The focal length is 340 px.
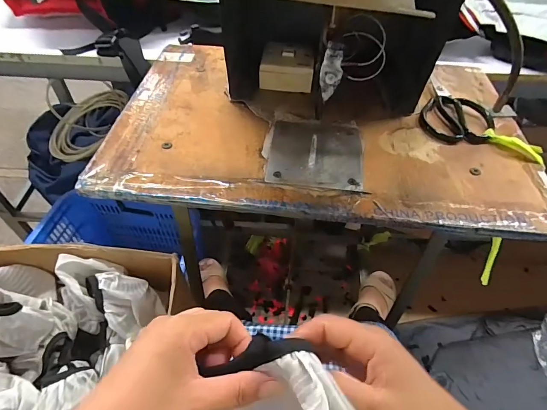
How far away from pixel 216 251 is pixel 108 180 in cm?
66.0

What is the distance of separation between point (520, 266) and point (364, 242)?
1.893 feet

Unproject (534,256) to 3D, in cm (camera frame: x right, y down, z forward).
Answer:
(89.0, 17.6, 117.1)

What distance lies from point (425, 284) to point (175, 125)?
0.989m

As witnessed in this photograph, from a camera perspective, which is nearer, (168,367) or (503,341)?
(168,367)

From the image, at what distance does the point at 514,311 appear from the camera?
110.0 cm

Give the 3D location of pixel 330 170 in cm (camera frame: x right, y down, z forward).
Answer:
(7.7, -4.6, 45.9)

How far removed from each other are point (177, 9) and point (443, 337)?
1.181 meters

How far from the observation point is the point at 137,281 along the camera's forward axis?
1.863 feet

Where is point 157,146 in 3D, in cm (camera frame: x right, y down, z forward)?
(-16.3, -8.2, 48.2)

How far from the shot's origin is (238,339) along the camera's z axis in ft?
0.815

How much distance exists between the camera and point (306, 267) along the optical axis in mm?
1251

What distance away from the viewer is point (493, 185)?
45.2cm

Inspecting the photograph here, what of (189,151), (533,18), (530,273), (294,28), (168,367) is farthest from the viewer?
(530,273)

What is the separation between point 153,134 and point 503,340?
1.166 meters

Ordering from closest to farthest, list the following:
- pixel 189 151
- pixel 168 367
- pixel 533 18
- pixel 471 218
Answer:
pixel 168 367
pixel 471 218
pixel 189 151
pixel 533 18

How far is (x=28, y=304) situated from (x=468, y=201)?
69.1 cm

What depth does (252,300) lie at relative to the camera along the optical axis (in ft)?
3.819

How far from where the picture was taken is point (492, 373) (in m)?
1.004

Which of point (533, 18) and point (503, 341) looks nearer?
point (533, 18)

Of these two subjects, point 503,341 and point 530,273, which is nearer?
point 503,341

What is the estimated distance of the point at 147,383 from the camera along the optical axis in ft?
0.666

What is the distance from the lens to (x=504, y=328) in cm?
107.8
